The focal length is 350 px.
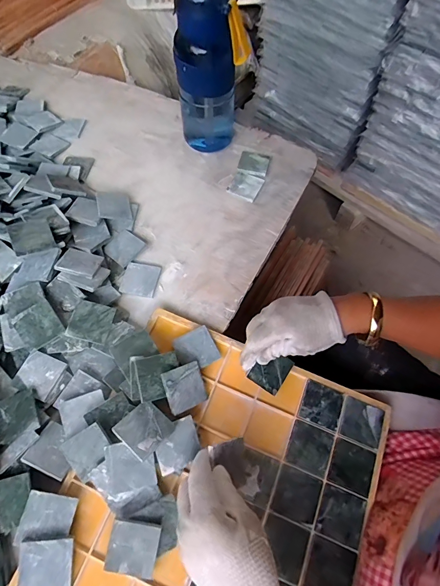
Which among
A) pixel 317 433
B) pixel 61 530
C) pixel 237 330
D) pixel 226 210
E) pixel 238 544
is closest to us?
pixel 238 544

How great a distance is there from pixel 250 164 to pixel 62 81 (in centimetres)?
44.6

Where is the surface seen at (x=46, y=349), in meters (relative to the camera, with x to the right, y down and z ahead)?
(-0.216, 0.070, 0.439)

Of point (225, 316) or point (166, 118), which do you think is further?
point (166, 118)

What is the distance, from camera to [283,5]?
32.27 inches

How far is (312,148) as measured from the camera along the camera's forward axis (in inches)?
41.62

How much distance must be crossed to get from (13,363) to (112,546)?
0.783ft

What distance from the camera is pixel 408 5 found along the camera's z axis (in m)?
0.693

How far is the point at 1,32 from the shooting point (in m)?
0.751

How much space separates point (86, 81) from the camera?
2.315 ft

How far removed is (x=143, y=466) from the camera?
37.5cm

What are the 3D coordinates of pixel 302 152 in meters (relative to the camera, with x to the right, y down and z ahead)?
(0.138, -0.236, 0.592)

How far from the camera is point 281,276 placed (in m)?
0.649

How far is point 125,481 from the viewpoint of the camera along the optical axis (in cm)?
37.0

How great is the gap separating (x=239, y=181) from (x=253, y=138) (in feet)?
0.361

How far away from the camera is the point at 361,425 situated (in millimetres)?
423

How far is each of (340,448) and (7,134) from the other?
70.5 centimetres

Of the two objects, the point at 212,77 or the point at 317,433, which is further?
the point at 212,77

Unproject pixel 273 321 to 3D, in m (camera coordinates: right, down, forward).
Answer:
(0.057, 0.030, 0.376)

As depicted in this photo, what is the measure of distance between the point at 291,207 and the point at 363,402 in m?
0.296

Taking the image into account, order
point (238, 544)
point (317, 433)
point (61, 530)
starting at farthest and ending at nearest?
point (317, 433)
point (61, 530)
point (238, 544)

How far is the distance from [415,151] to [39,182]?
0.843 m

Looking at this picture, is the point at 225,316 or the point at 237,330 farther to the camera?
the point at 237,330
